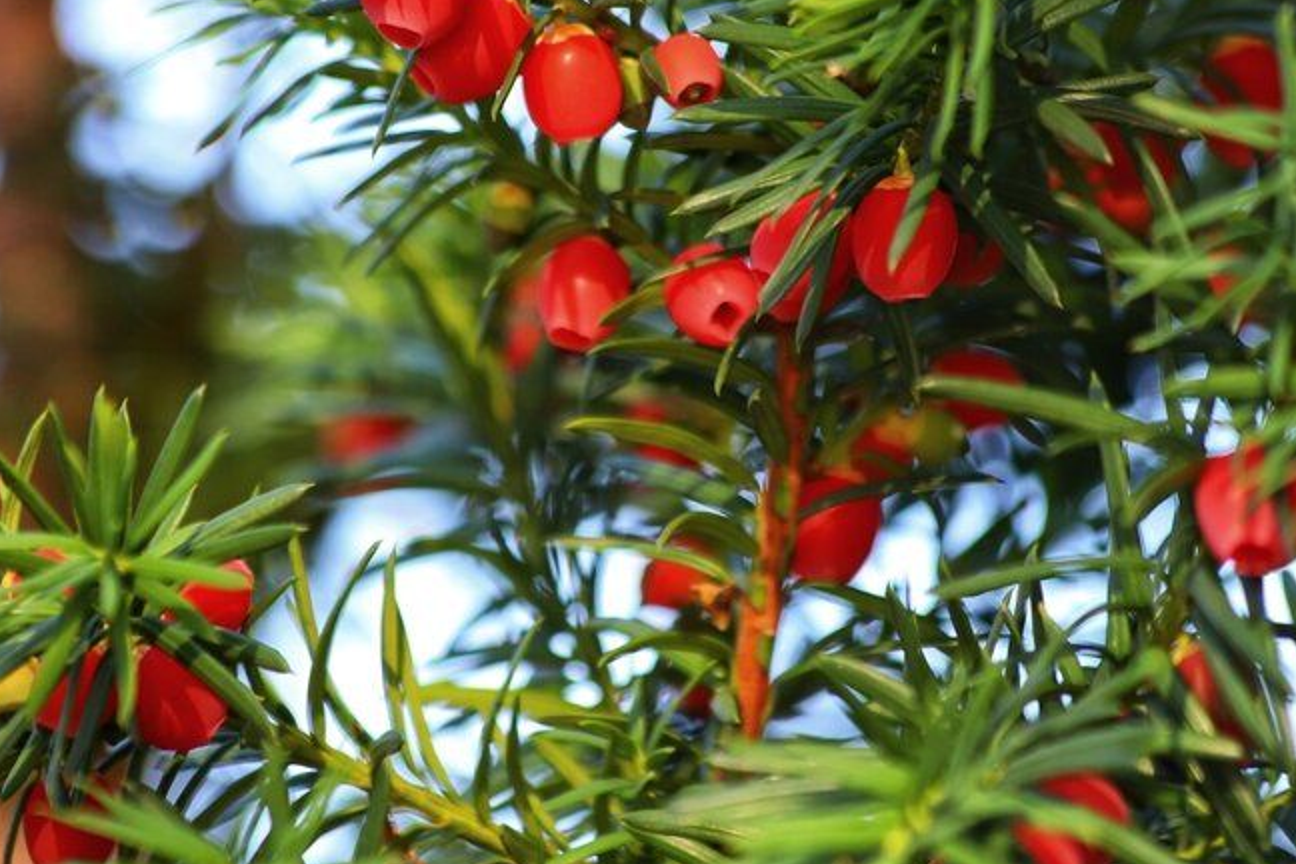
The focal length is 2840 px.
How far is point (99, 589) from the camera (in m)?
0.207
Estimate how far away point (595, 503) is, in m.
0.296
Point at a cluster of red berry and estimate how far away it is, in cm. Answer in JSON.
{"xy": [499, 35], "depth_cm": 23.4}
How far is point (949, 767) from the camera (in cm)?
19.4
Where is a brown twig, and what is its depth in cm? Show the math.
Location: (771, 557)
Edges: (747, 737), (791, 337)
Apparent span = √((791 − 747)² + (737 − 337)²) = 402 px
Physical span ≈ 3.6 cm
Depth = focal length × physical span / apparent span = 2840 × 3.6 / 402 = 25.4 cm
